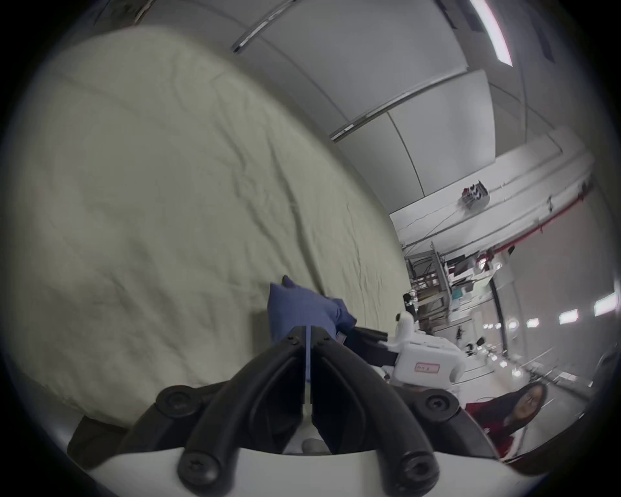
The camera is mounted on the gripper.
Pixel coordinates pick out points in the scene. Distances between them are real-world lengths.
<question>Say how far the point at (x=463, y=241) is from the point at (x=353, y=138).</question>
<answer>approx. 204.2 cm</answer>
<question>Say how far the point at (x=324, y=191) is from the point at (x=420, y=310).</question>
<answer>approx. 303.6 cm</answer>
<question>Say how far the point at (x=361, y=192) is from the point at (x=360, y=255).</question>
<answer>approx. 48.2 cm</answer>
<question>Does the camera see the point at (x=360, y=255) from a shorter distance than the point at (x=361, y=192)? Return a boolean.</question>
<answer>true</answer>
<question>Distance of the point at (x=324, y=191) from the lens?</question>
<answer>approx. 50.3 cm</answer>
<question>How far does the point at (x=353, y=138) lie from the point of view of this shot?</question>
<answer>approx. 129.3 cm</answer>
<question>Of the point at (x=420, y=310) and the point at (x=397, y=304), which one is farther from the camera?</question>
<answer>the point at (x=420, y=310)</answer>
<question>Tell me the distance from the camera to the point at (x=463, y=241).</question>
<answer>approx. 196.3 cm</answer>
